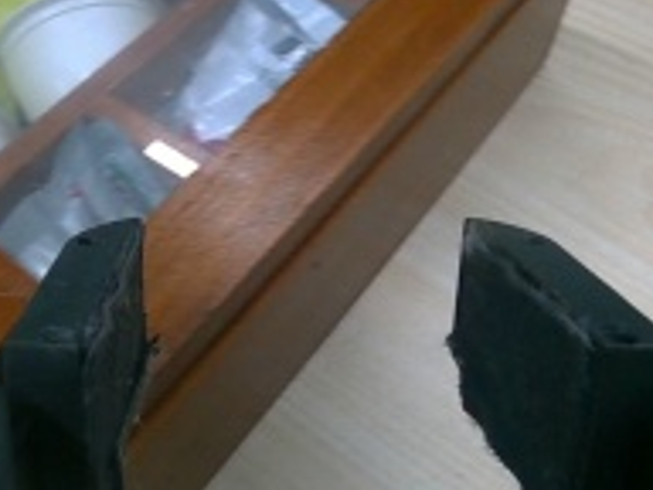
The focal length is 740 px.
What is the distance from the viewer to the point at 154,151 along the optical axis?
152mm

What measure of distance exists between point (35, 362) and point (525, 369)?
52mm

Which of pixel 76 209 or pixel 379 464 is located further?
pixel 379 464

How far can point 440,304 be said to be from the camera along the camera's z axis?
0.20 metres

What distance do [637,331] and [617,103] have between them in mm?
184

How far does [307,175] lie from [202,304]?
0.108 ft

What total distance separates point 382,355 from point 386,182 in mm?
49

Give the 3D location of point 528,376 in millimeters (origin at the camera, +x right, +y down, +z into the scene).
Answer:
(22, 14, 84)

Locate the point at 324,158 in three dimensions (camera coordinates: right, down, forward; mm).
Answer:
(-1, -17, 143)

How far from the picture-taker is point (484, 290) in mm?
93

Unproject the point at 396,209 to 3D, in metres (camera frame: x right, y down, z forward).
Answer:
(0.016, -0.009, 0.182)

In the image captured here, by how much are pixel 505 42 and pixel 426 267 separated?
2.39 inches

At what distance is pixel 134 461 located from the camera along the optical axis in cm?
10.8

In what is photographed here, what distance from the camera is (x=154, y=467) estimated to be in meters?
0.13

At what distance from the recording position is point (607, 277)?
0.20 meters

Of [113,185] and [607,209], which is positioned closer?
[113,185]

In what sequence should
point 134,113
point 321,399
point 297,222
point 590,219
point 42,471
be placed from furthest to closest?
point 590,219
point 321,399
point 134,113
point 297,222
point 42,471

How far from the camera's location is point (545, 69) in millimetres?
248

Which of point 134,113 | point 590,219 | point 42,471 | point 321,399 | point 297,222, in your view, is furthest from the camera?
point 590,219

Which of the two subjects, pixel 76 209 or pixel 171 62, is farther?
pixel 171 62

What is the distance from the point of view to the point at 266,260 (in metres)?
0.13

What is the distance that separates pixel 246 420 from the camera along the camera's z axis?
0.543ft

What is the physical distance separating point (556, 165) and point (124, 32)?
0.13 metres
